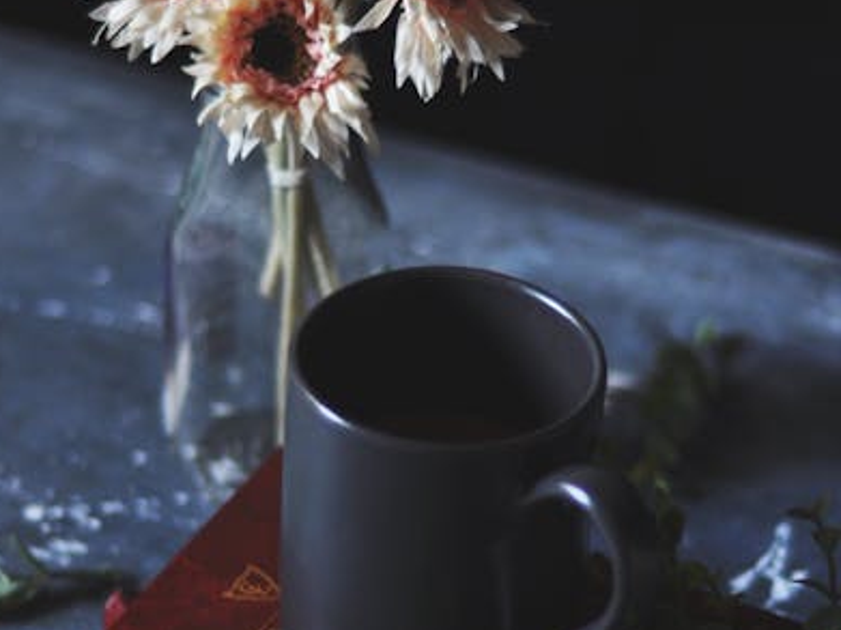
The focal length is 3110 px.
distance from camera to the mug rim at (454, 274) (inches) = 32.2
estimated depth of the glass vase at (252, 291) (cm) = 95.2
